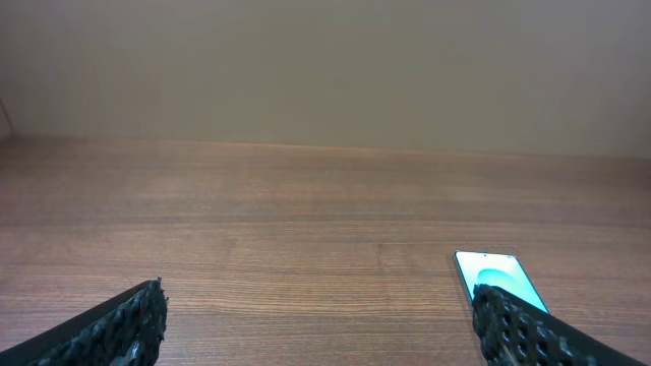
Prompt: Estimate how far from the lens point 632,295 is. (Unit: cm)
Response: 34.0 centimetres.

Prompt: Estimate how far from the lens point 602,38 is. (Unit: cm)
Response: 53.6 centimetres.

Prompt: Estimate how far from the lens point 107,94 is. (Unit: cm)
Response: 55.3 centimetres.

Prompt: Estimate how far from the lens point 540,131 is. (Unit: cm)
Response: 61.9 centimetres.

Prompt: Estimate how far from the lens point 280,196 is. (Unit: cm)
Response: 46.8 centimetres.

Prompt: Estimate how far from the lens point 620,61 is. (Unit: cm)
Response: 55.6 centimetres.

